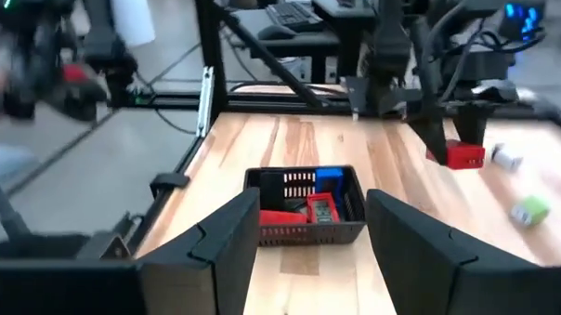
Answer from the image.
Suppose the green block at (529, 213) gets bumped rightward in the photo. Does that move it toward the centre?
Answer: no
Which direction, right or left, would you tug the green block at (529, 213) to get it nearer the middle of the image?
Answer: left
